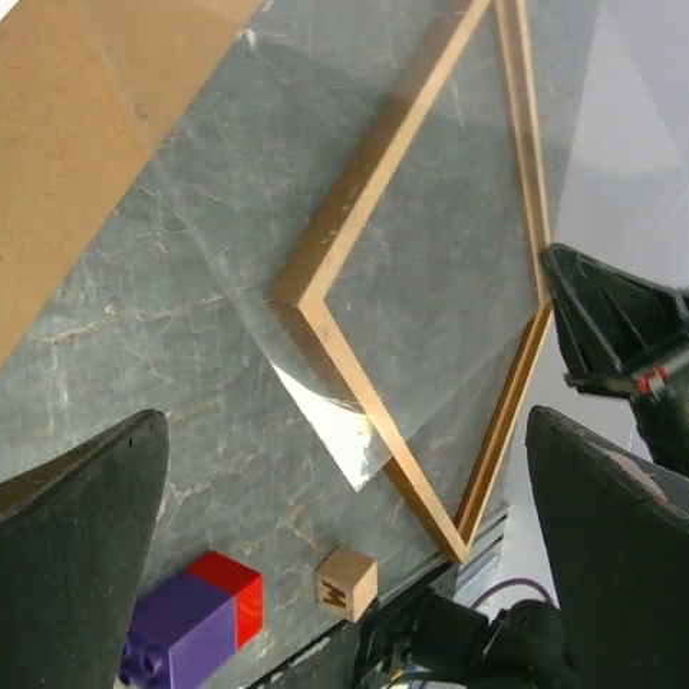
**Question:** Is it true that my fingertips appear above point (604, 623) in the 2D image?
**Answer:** yes

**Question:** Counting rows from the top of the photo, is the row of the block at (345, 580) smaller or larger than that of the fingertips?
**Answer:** larger

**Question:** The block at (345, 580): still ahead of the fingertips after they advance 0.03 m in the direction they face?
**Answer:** yes

